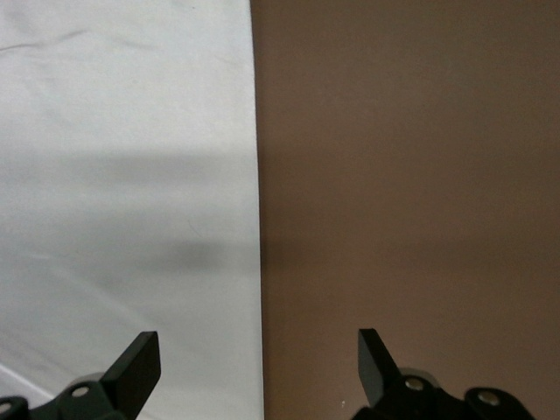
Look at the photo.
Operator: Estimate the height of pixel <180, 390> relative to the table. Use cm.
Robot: It's 0.0 cm up.
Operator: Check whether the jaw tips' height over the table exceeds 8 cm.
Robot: Yes.
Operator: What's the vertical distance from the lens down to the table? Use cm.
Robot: The camera is at 32.5 cm.
